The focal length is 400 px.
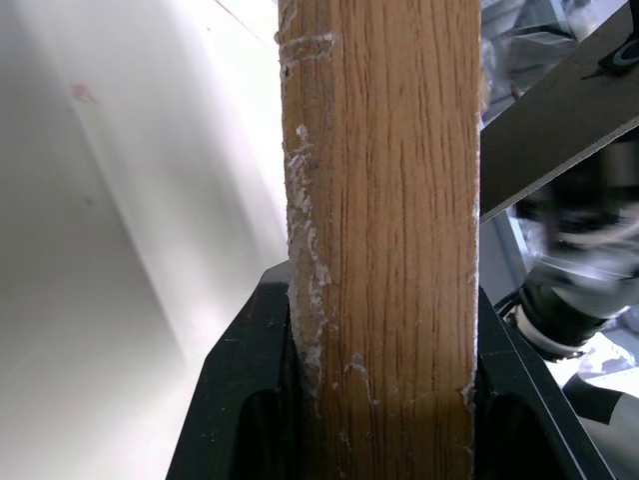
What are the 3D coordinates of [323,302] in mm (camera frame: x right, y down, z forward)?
(1, 9, 61)

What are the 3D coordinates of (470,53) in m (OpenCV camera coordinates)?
(0.024, -0.030, 0.061)

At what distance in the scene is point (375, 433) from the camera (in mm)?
61

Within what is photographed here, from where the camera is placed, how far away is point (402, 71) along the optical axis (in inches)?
2.42

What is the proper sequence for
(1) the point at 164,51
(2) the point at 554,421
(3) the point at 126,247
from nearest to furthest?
1. (2) the point at 554,421
2. (3) the point at 126,247
3. (1) the point at 164,51

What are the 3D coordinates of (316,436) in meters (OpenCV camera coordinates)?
(-0.001, 0.031, 0.063)

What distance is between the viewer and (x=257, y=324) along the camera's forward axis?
7.2 centimetres

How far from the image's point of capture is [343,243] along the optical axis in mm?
61

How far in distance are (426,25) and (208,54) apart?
0.26 meters

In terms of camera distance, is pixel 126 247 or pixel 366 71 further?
pixel 126 247

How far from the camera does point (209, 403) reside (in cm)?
5.9

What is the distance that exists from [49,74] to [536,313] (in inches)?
13.12

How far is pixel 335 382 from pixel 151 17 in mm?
249

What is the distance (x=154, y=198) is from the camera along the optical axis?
0.579 ft

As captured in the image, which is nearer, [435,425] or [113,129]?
[435,425]

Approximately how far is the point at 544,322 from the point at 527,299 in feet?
0.07

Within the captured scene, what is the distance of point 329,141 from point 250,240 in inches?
7.82

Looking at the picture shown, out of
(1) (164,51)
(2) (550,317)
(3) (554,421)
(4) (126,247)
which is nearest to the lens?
(3) (554,421)

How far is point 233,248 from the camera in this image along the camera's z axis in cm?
23.1

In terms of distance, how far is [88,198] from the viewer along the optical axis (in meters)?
0.14

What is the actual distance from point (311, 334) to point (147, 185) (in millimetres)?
142

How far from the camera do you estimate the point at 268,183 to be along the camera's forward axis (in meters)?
0.31

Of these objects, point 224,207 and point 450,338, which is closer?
point 450,338
